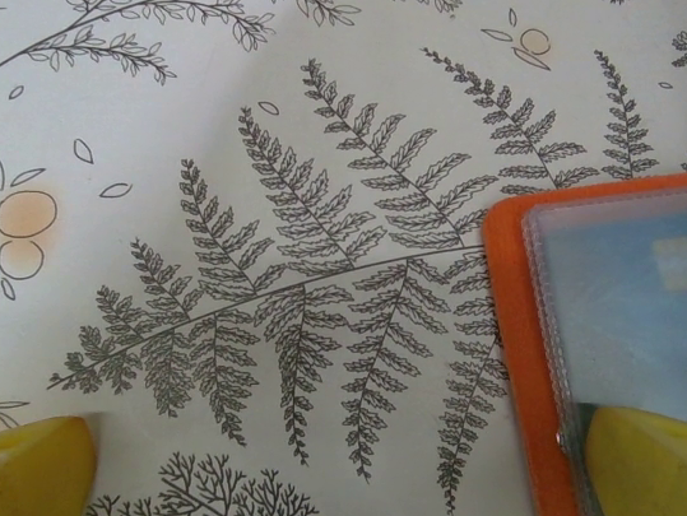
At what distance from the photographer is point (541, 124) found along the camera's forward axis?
4.67 inches

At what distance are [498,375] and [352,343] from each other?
0.031 meters

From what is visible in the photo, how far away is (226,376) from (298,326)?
18mm

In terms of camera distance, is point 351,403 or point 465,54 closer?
point 351,403

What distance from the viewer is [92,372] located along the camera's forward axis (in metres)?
0.099

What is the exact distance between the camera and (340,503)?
0.097m

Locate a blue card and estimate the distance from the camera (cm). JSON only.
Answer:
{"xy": [669, 292], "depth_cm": 10.3}

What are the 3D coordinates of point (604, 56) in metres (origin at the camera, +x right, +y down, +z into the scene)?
(0.065, -0.050, 0.124)

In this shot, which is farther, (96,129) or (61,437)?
(96,129)

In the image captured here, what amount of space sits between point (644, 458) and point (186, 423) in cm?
8.1

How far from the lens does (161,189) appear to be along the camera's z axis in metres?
0.109

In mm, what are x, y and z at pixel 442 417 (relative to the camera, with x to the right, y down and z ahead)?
(20, 33, 102)

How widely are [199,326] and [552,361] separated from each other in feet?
0.239

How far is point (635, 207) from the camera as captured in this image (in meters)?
0.107

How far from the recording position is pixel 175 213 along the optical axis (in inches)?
4.24

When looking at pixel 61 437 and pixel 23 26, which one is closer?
pixel 61 437

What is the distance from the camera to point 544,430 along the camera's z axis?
10.0 cm

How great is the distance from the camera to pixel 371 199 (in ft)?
0.366
